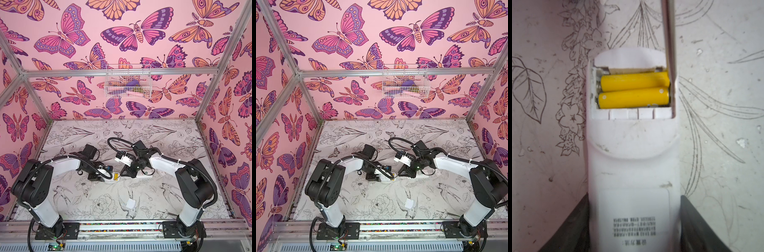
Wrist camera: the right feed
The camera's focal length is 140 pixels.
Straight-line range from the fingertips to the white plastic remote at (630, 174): 0.027 m.
